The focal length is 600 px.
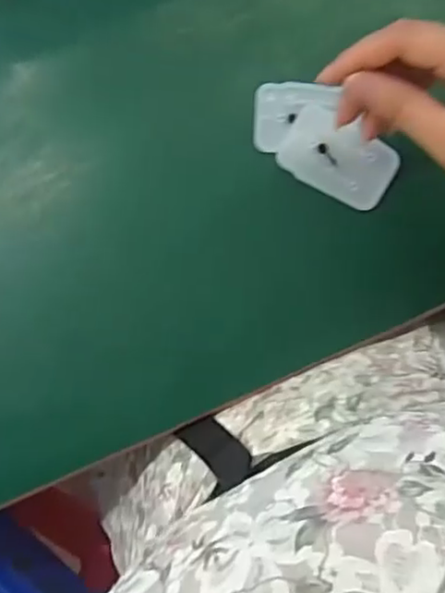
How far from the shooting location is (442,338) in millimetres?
390

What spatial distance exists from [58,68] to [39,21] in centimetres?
3.0

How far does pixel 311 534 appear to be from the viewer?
218 mm

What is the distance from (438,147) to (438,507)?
0.16 meters

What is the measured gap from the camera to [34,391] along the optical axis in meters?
0.42

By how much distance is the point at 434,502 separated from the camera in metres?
0.20

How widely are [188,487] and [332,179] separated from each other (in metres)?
0.21

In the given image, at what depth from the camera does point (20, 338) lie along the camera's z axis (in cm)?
40.8

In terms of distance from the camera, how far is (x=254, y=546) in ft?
0.75

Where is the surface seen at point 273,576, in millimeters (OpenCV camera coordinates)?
(18, 95, 218)

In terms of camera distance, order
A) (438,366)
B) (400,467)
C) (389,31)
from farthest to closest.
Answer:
(438,366), (389,31), (400,467)

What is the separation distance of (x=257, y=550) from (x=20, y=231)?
25.4 cm

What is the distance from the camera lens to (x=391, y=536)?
0.665ft

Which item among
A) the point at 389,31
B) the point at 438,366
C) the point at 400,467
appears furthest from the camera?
the point at 438,366

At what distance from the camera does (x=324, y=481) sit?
239 mm

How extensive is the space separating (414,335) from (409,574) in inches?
8.38

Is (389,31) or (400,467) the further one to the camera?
(389,31)

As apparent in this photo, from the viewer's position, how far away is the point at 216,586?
227mm

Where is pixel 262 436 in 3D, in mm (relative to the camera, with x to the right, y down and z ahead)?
(24, 79, 357)

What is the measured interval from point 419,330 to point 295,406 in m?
0.10

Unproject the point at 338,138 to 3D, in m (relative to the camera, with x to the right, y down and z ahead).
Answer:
(0.072, -0.099, 0.362)

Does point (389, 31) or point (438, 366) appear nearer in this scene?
point (389, 31)
